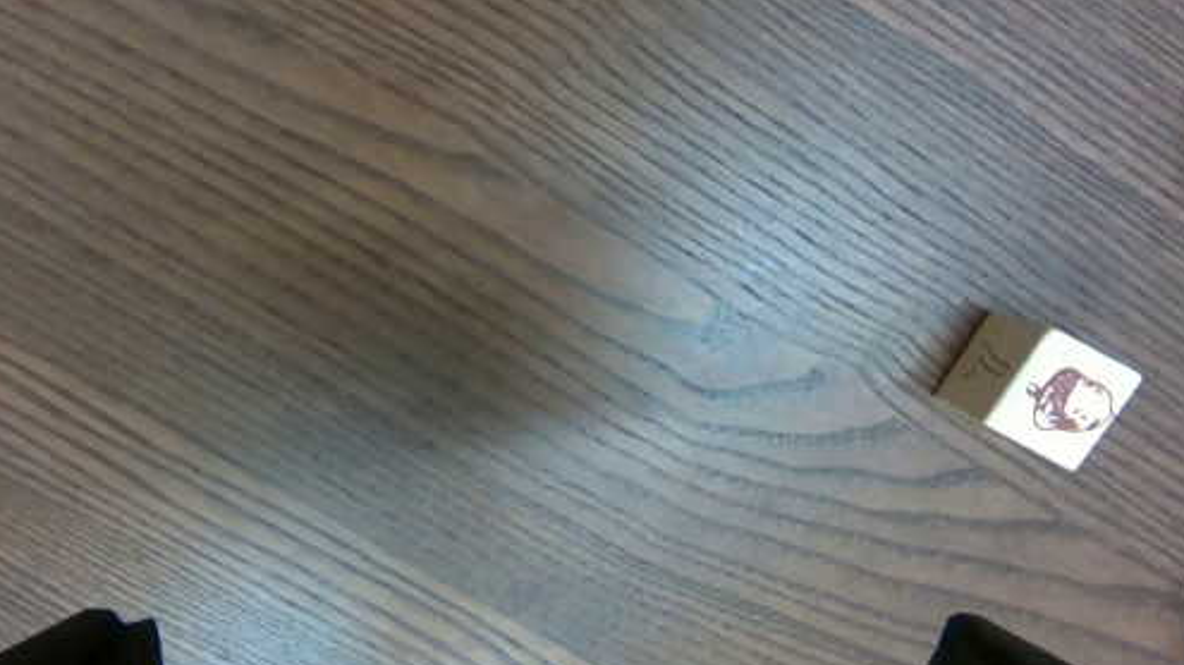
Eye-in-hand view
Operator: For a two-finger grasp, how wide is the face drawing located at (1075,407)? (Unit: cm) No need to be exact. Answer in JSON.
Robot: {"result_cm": 2}
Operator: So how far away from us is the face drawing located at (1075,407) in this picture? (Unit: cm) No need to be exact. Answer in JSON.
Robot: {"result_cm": 21}
